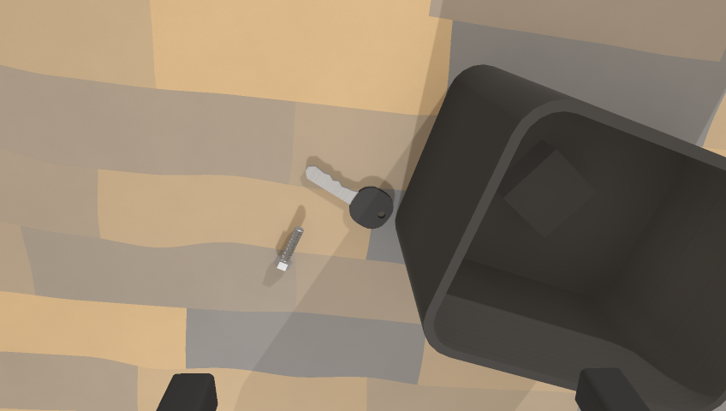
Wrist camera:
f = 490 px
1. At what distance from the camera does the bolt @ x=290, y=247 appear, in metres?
It's about 0.253 metres away.
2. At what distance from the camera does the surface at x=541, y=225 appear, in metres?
It's about 0.240 metres away.
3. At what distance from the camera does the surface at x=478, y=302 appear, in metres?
It's about 0.223 metres away.
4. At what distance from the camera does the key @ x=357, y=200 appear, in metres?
It's about 0.249 metres away.
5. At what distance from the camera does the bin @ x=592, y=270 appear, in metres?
It's about 0.272 metres away.
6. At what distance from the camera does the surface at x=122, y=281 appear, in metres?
It's about 0.262 metres away.
